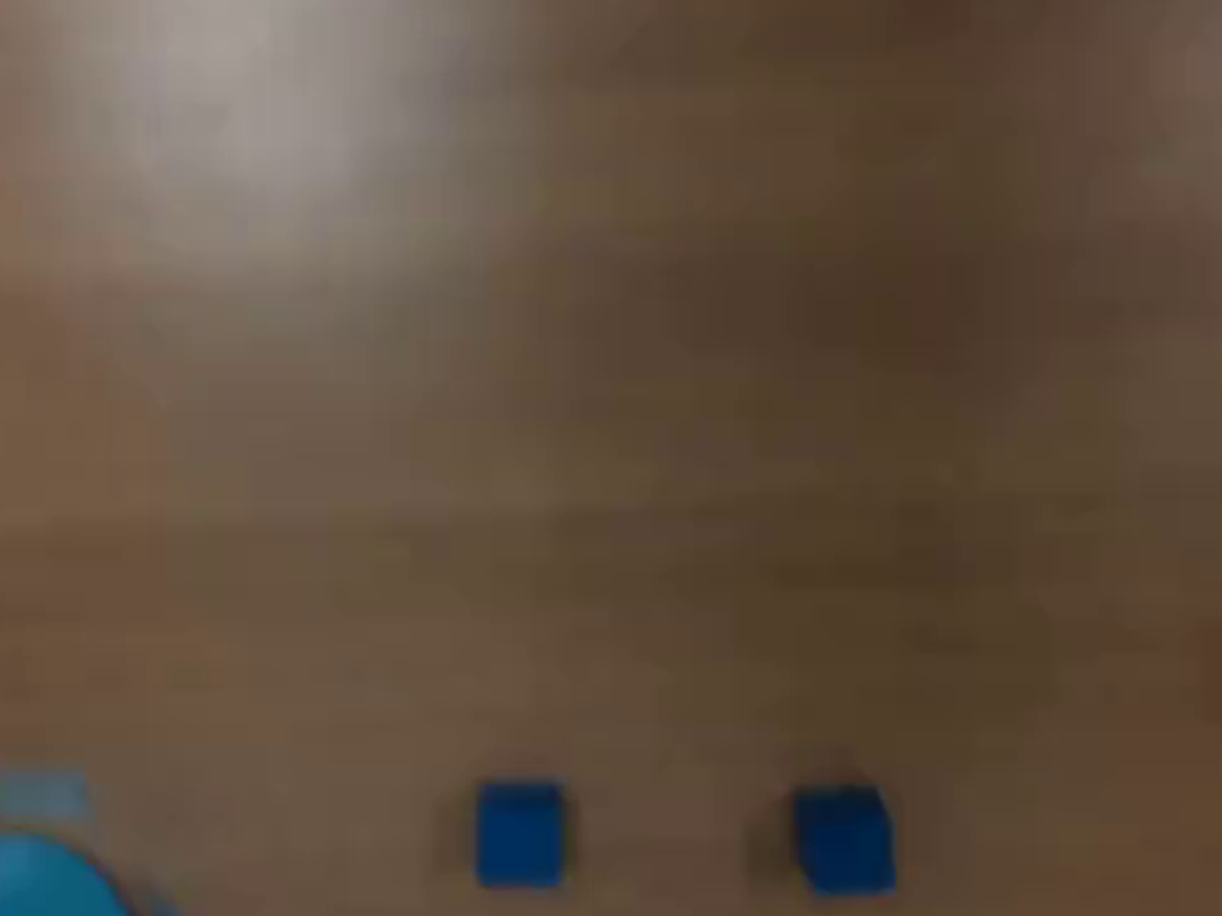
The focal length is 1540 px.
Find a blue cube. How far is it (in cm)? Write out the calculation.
Location: (522, 810)
Endpoints: (521, 783), (521, 886)
Size in the image = 886 - 783 = 103 px
Real size ≈ 3.3 cm
Distance = focal length · real size / size in the image = 1540 · 3.3 / 103 = 49.3 cm
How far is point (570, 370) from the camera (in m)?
0.47
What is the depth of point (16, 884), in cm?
46.8
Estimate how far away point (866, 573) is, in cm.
47.8
